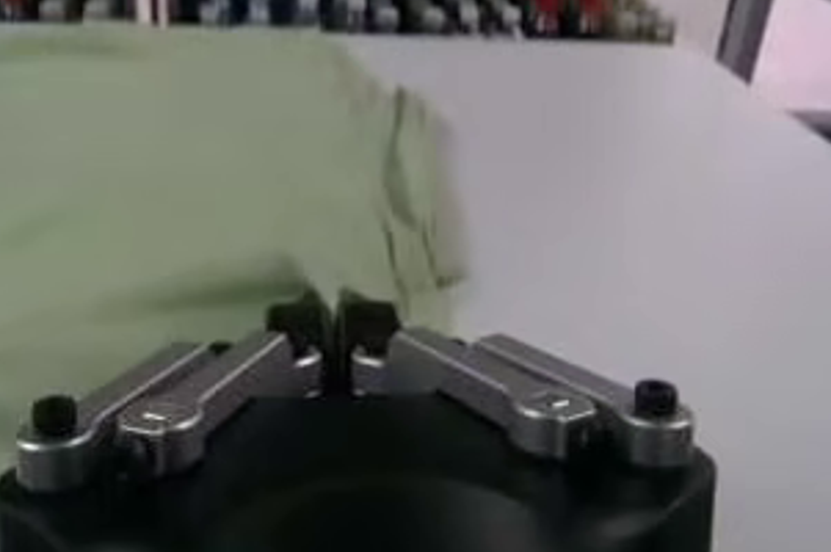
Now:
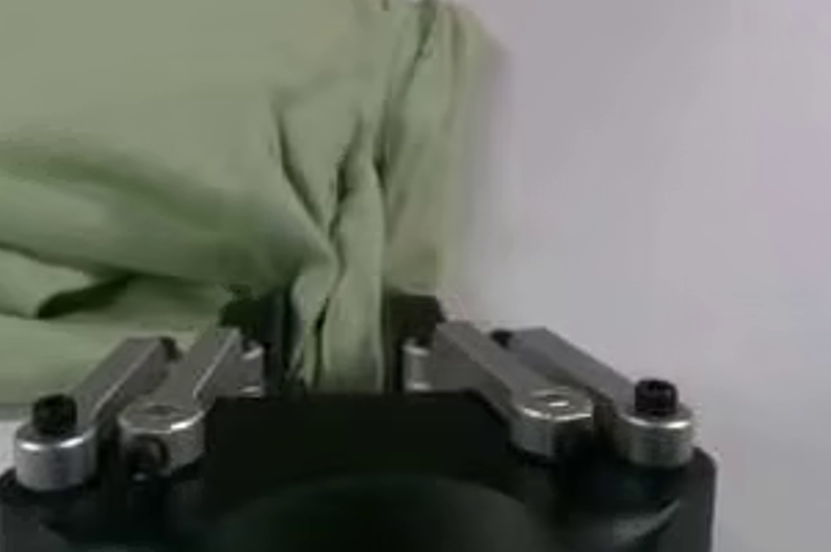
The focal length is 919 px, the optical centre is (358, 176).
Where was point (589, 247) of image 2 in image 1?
[504, 214]
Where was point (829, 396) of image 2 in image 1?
[635, 274]
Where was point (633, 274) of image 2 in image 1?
[529, 226]
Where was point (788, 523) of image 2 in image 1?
[606, 321]
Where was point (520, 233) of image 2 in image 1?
[463, 209]
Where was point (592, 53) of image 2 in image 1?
[505, 116]
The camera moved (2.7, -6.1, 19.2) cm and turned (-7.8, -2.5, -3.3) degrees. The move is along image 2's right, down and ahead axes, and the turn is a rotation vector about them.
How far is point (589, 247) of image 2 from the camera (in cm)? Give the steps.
Same point in image 1: (504, 214)
Lens distortion: small
Without the rotation = (504, 214) rotated by (7.8, 2.5, 3.3) degrees = (547, 98)
Shift in y = 98 - 247 = -149 px
Pixels from centre = 98 - 176 = -78 px
Depth = (focal length * move down - pixels from centre * move ahead) / shift = (919 * (-6.1) - (-78) * 19.2) / (-149) = (-5605.9 - (-1497.6)) / (-149) = -4108.3 / (-149) = 27.6 cm
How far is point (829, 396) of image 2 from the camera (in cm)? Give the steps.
Same point in image 1: (635, 274)
Lens distortion: small
Without the rotation = (635, 274) rotated by (7.8, 2.5, 3.3) degrees = (675, 166)
Shift in y = 166 - 396 = -230 px
Pixels from centre = 166 - 176 = -10 px
Depth = (focal length * move down - pixels from centre * move ahead) / shift = (919 * (-6.1) - (-10) * 19.2) / (-230) = (-5605.9 - (-192)) / (-230) = -5413.9 / (-230) = 23.5 cm
